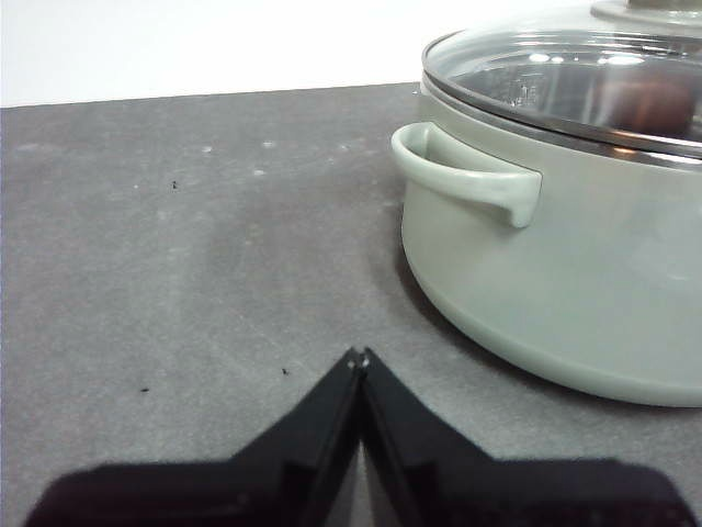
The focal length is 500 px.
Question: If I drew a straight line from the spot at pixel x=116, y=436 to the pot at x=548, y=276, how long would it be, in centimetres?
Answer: I'd say 21.6 cm.

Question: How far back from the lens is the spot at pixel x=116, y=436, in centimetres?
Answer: Depth: 24.3 cm.

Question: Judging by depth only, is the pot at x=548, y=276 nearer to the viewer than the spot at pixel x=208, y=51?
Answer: Yes.

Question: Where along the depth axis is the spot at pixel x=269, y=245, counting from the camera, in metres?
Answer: Estimated at 0.381 m.

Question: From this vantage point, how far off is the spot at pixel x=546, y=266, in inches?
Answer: Estimated at 8.4 in.

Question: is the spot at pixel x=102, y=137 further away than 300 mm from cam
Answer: Yes.

